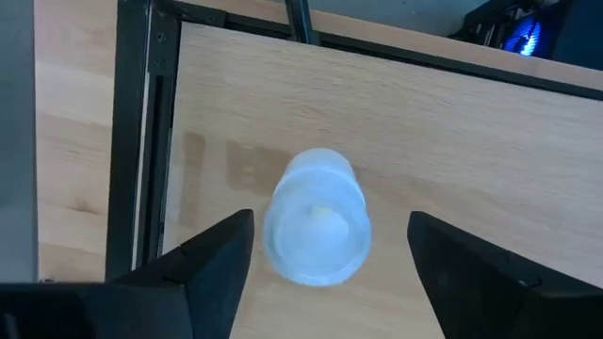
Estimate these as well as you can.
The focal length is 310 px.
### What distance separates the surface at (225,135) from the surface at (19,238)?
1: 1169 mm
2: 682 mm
2: 682 mm

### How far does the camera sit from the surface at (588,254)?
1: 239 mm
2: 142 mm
2: 142 mm

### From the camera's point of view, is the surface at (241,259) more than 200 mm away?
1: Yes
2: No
2: No

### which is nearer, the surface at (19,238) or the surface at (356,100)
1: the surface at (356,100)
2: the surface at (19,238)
1: the surface at (356,100)

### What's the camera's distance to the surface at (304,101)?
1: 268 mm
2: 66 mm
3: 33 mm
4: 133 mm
4: 133 mm

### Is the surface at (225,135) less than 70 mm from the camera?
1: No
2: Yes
1: No

